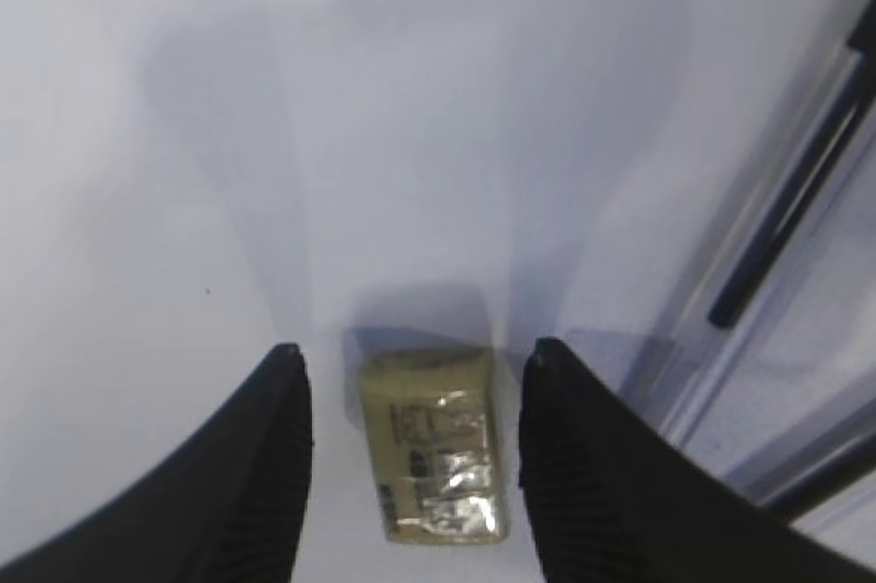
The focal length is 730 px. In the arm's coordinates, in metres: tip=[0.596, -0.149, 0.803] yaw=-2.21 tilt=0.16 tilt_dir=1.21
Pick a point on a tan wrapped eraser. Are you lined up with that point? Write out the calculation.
Tan wrapped eraser: pixel (435, 442)
Spot straight below the gripper: (413, 346)
Error right in the image: about 0.005 m
Error up in the image: about -0.014 m
Image right, in the arm's axes = (cos(yaw), sin(yaw)) = (cos(-2.21), sin(-2.21)) = (-0.597, -0.803)
Image up, in the arm's axes = (-sin(yaw), cos(yaw)) = (0.803, -0.597)
Move = error right * image right + error up * image up = 0.005 * (-0.597, -0.803) + (-0.014) * (0.803, -0.597) = (-0.014, 0.004) m
Goal = tip + move = (0.596, -0.149) + (-0.014, 0.004) = (0.582, -0.145) m
Distance to move = sqrt((-0.014)^2 + 0.004^2) = 0.015 m
Lined up (within 0.02 m)? 0.015 < 0.02, so yes
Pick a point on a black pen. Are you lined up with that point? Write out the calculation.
Black pen: pixel (797, 198)
Spot straight below the gripper: (413, 346)
Error right in the image: about 0.057 m
Error up in the image: about 0.029 m
Image right, in the arm's axes = (cos(yaw), sin(yaw)) = (cos(-2.21), sin(-2.21)) = (-0.597, -0.803)
Image up, in the arm's axes = (-sin(yaw), cos(yaw)) = (0.803, -0.597)
Move = error right * image right + error up * image up = 0.057 * (-0.597, -0.803) + 0.029 * (0.803, -0.597) = (-0.011, -0.063) m
Goal = tip + move = (0.596, -0.149) + (-0.011, -0.063) = (0.585, -0.212) m
Distance to move = sqrt((-0.011)^2 + (-0.063)^2) = 0.064 m
Lined up (within 0.02 m)? 0.064 >= 0.02, so no
